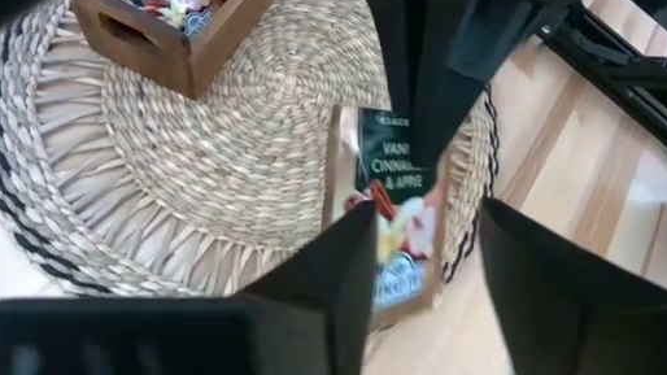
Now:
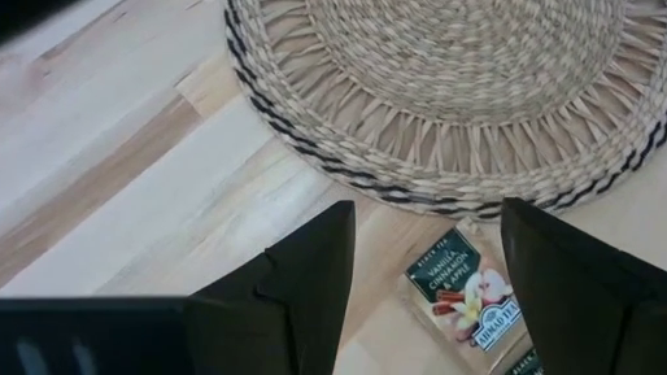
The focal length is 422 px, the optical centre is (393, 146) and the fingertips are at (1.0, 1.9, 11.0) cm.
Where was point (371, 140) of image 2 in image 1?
[181, 277]
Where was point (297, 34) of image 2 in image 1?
[89, 147]
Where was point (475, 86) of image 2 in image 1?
[299, 206]
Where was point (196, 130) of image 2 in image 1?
out of view
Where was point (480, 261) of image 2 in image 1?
out of view
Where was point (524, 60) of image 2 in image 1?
[349, 175]
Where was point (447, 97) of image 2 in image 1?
[269, 220]
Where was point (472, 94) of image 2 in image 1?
[297, 214]
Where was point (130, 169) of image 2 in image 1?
out of view
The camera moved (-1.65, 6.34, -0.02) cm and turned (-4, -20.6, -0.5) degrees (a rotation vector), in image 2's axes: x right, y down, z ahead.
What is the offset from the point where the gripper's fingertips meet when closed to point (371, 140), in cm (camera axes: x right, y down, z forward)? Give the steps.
Match in image 1: (181, 277)
Lens distortion: small
Without the rotation = (181, 277) rotated by (4, 20.6, 0.5) degrees = (349, 233)
Disparity in y = 233 - 140 = 93 px
Pixels from centre = 233 - 146 = 87 px
Depth = (focal length * move down - pixels from centre * move ahead) / disparity = (422 * 6.34 - 87 * (-0.02)) / 93 = (2675.48 - (-1.74)) / 93 = 2677.22 / 93 = 28.8 cm
Right of the camera = (x - centre x) * depth / focal length = (371 - 393) * 28.8 / 422 = -1.5 cm
Down from the camera = (y - centre y) * depth / focal length = (140 - 146) * 28.8 / 422 = -0.4 cm
Offset = (right, down, depth) - fingertips = (-1.5, -0.4, 28.8) - (1.0, 1.9, 11.0) = (-2.5, -2.3, 17.8) cm
Between the fingers? no
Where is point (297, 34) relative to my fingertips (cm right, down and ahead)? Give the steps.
Match in image 1: (89, 147)
Lens distortion: small
Without the rotation = (89, 147) rotated by (4, 20.6, 0.5) degrees = (278, 118)
Disparity in y = 118 - 34 = 84 px
Pixels from centre = 118 - 146 = -28 px
Depth = (focal length * move down - pixels from centre * move ahead) / disparity = (422 * 6.34 - (-28) * (-0.02)) / 84 = (2675.48 - 0.56) / 84 = 2674.92 / 84 = 31.8 cm
Right of the camera = (x - centre x) * depth / focal length = (297 - 393) * 31.8 / 422 = -7.2 cm
Down from the camera = (y - centre y) * depth / focal length = (34 - 146) * 31.8 / 422 = -8.4 cm
Offset = (right, down, depth) - fingertips = (-7.2, -8.4, 31.8) - (1.0, 1.9, 11.0) = (-8.2, -10.3, 20.8) cm
Between the fingers? no
